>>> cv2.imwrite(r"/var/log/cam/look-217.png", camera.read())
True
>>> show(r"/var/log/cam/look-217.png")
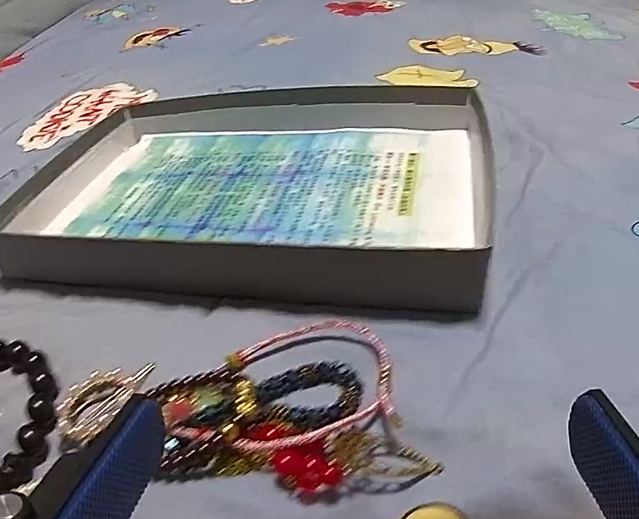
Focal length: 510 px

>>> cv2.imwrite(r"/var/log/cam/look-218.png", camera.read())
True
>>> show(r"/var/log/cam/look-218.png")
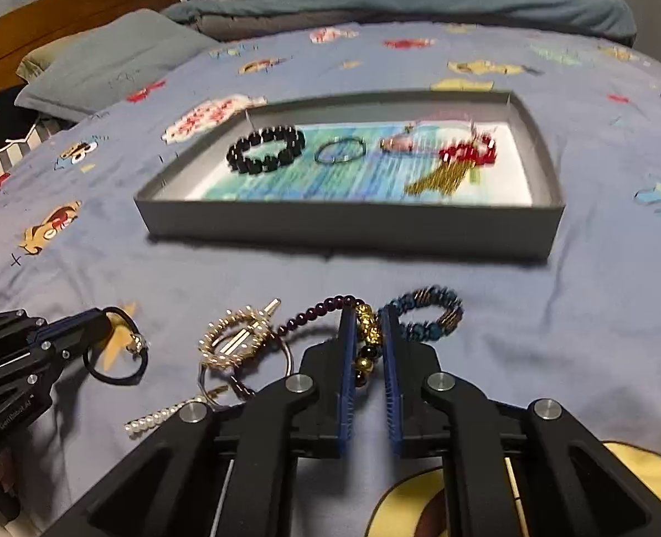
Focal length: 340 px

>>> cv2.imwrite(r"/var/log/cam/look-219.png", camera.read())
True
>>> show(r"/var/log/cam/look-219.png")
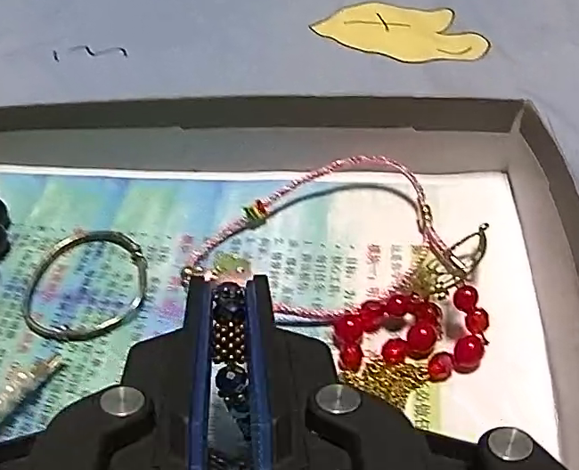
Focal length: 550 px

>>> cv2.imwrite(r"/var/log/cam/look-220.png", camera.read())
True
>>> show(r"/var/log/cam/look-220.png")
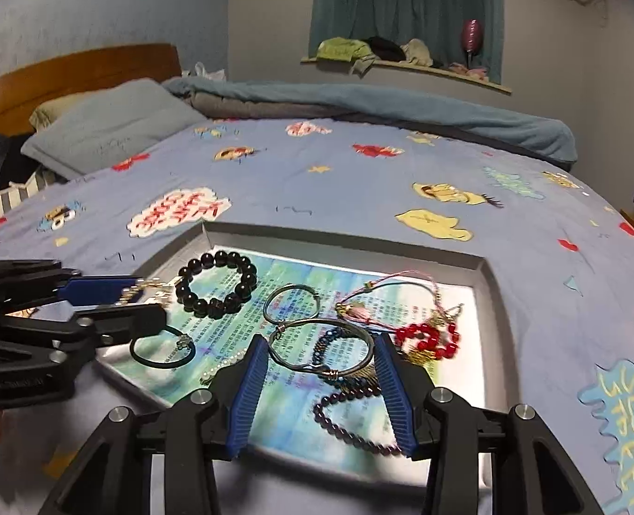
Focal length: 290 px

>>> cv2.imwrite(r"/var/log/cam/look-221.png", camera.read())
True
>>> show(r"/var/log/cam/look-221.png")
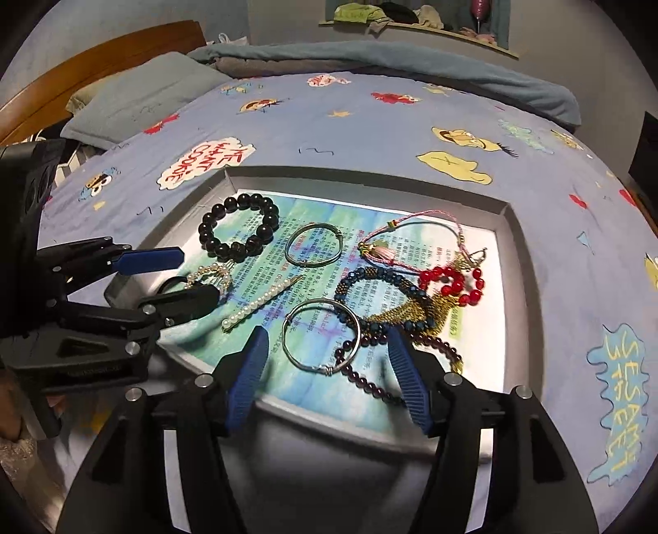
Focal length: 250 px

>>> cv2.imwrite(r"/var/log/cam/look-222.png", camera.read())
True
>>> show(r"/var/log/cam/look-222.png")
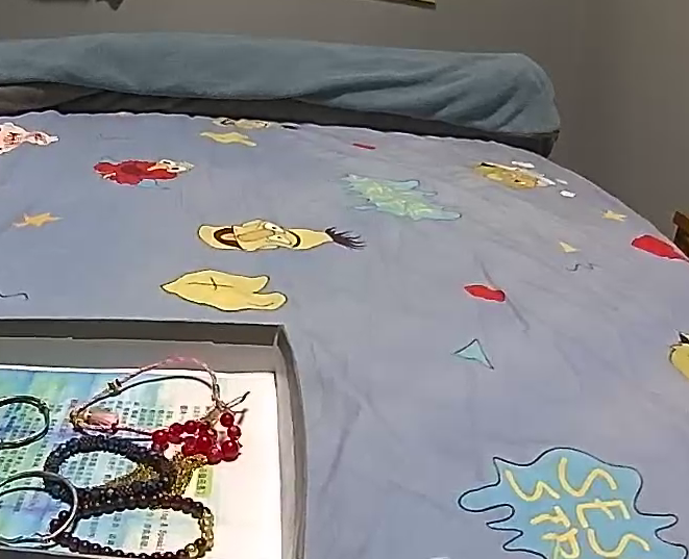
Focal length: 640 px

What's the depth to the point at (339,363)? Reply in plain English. The point at (339,363) has a depth from the camera of 0.428m.
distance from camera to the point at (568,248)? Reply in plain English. From the viewpoint of this photo, the point at (568,248) is 0.740m away.
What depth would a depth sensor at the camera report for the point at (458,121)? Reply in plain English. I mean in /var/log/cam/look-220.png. The image puts the point at (458,121) at a depth of 0.874m.
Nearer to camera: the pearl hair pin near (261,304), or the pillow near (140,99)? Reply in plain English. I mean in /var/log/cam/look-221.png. Of the pearl hair pin near (261,304) and the pillow near (140,99), the one in front from the camera's view is the pearl hair pin.
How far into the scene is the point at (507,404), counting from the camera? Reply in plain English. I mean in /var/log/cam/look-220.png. Measured from the camera, the point at (507,404) is 0.119m away.
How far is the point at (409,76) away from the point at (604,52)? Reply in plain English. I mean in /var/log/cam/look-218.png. A straight line from the point at (409,76) to the point at (604,52) would be 0.631m long.
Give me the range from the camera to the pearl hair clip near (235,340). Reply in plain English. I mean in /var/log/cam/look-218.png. Seen from the camera, the pearl hair clip near (235,340) lies at a depth of 0.162m.
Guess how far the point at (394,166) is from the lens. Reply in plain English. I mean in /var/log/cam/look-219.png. The scene depth at the point at (394,166) is 0.199m.
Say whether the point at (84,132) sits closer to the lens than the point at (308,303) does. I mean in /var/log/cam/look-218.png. no
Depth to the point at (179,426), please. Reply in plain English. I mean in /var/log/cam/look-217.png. Along the camera's viewing axis, the point at (179,426) is 0.175m out.
